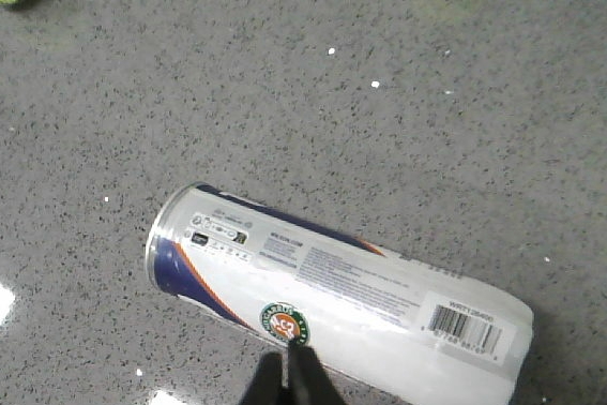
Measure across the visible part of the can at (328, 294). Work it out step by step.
Real span ≈ 21.0 cm
Opposite edges: (154, 223), (518, 373)
Apparent span = √((518 − 154)² + (373 − 223)²) = 394 px
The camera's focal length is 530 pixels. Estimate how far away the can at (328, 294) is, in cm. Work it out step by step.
Depth = focal length × real span ÷ apparent span = 530 × 21.0 ÷ 394 = 28.2 cm
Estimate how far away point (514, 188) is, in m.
0.345
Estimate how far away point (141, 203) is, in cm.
40.3
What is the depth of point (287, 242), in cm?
29.7
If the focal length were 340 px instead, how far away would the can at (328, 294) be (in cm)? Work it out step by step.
Depth = focal length × real span ÷ apparent span = 340 × 21.0 ÷ 394 = 18.1 cm
